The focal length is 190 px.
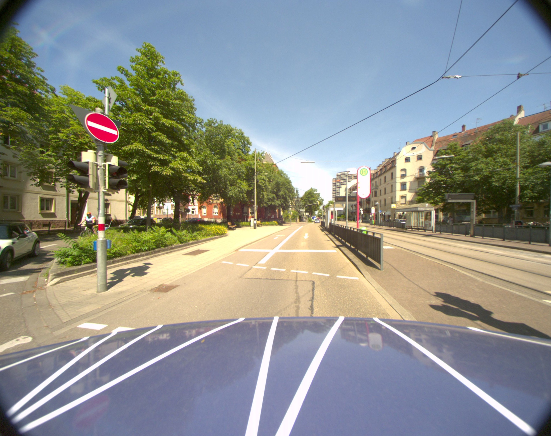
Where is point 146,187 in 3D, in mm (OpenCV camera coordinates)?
(-6770, -1727, 10107)

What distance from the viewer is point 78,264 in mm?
5555

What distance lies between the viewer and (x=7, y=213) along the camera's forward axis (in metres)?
17.8

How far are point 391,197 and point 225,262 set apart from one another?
5755cm

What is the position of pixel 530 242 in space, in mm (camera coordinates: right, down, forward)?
(13668, 1184, 10409)

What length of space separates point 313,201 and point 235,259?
6838cm

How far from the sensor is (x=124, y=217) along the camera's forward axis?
30738 millimetres

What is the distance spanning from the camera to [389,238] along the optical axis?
18505 mm

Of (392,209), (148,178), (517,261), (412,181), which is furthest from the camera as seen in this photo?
(392,209)

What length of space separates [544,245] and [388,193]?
50.5 m

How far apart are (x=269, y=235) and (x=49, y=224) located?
25025 mm

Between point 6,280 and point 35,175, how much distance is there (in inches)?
929

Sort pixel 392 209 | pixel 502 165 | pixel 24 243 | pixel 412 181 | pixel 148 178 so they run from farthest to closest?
pixel 392 209
pixel 412 181
pixel 502 165
pixel 148 178
pixel 24 243

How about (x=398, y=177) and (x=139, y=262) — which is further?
(x=398, y=177)

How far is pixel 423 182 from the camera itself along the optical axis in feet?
152

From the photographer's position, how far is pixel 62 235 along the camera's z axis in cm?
1737

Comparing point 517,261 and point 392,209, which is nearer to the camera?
point 517,261

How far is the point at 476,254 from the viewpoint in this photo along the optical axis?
10.00m

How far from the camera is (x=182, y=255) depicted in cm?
873

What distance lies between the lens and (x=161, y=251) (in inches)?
329

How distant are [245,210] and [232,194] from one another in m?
33.3

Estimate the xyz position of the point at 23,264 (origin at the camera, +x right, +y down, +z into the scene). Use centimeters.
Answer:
(-934, 163, 714)
